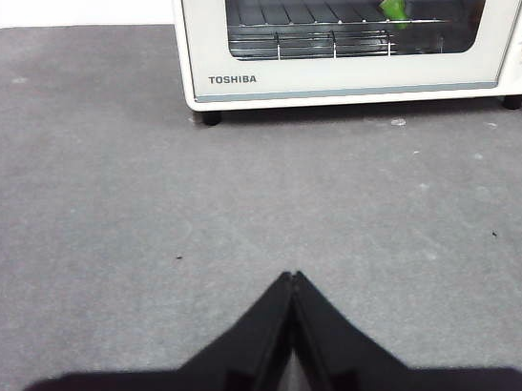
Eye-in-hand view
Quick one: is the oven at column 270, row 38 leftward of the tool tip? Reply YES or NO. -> YES.
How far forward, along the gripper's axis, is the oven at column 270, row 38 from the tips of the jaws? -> 28.6 centimeters.
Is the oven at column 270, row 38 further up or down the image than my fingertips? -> Up.
